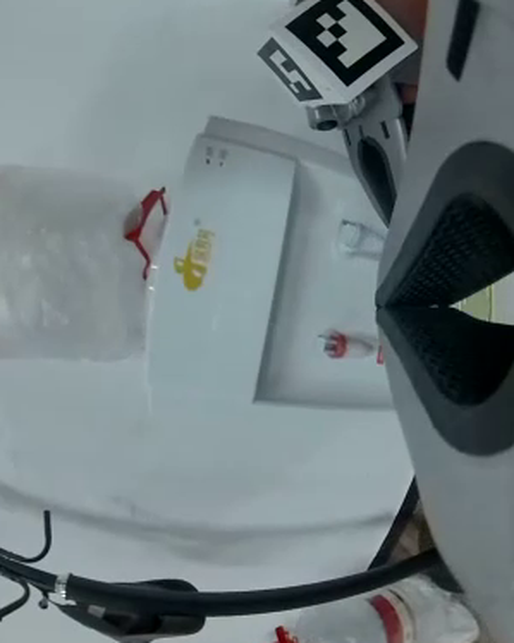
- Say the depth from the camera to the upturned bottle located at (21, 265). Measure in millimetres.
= 220
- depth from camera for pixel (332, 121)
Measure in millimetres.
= 174
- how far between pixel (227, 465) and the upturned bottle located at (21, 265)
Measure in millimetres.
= 549
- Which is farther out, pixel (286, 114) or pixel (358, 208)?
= pixel (286, 114)
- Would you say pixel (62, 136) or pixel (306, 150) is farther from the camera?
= pixel (62, 136)
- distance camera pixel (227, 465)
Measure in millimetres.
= 556
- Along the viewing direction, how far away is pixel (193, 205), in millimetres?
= 218
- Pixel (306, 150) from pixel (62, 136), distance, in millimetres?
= 539
